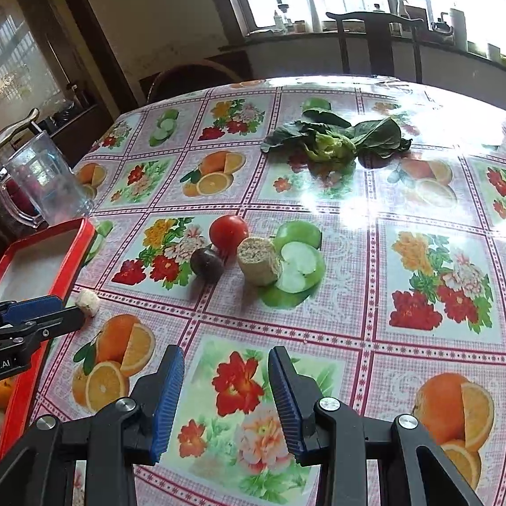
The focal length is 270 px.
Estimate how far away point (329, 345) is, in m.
0.162
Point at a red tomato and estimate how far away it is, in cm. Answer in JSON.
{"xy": [228, 233], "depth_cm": 21.3}
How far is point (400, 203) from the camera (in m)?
0.206
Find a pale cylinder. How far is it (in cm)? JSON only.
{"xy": [259, 261], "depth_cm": 17.9}
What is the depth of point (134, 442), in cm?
6.5
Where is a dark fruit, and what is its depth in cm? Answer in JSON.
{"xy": [207, 264], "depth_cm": 20.6}
